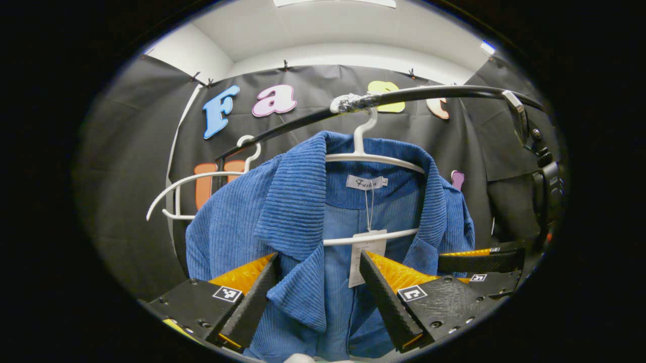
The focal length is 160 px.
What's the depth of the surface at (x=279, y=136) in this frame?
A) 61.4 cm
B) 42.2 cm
A
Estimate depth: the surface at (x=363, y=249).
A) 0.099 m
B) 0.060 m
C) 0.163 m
C
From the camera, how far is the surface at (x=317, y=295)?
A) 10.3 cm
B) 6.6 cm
A
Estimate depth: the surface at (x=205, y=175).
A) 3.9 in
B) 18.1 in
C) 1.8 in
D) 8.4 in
D
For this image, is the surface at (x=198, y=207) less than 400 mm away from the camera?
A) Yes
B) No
B
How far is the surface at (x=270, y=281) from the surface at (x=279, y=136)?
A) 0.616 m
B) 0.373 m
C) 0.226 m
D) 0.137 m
A
